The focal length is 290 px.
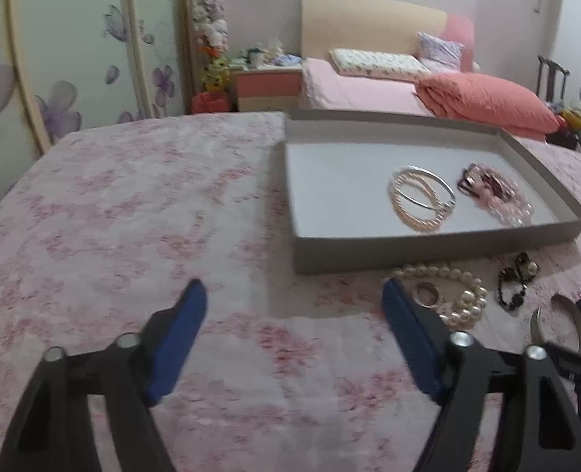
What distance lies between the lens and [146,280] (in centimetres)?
18.3

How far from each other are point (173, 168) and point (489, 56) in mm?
2899

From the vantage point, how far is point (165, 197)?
0.810 ft

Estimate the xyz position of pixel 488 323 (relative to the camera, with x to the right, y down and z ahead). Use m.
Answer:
(0.134, 0.063, 0.155)

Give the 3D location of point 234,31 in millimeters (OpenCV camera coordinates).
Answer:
(-432, -1522, 1703)

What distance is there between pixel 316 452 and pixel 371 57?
81.51 inches

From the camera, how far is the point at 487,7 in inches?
55.29

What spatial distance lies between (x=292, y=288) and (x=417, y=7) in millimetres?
2417

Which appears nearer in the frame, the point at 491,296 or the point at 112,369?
the point at 112,369

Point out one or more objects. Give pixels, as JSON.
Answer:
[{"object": "bangle", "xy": [558, 322]}]

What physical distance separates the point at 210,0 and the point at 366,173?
1970mm

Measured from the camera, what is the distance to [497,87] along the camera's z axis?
38.00 inches

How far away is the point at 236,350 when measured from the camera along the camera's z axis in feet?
0.50

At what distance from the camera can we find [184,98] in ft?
6.15

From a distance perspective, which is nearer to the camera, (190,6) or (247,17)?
(190,6)

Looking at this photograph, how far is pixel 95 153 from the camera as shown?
318mm

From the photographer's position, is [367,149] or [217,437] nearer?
[217,437]

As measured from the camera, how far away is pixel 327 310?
171mm
